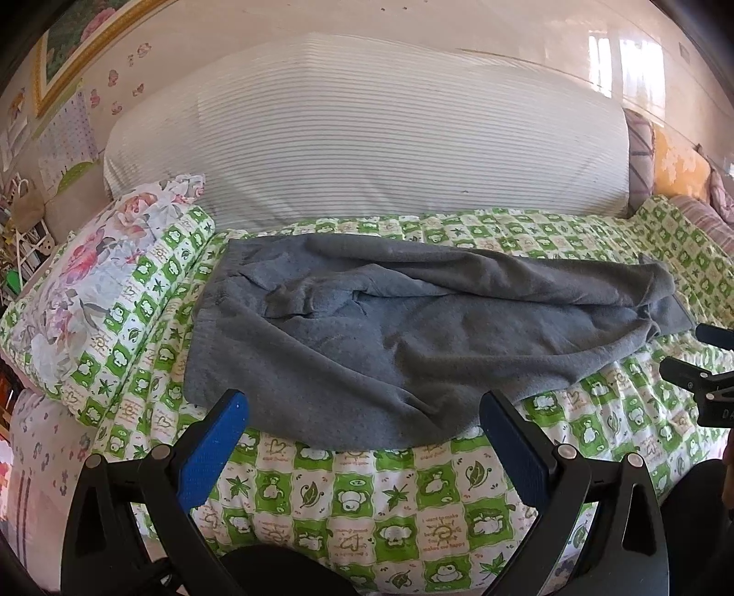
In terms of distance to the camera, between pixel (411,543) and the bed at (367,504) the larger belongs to the bed at (367,504).
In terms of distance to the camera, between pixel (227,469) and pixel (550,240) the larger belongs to pixel (550,240).
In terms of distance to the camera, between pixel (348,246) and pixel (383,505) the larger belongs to pixel (348,246).
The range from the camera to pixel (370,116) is 44.5 centimetres.
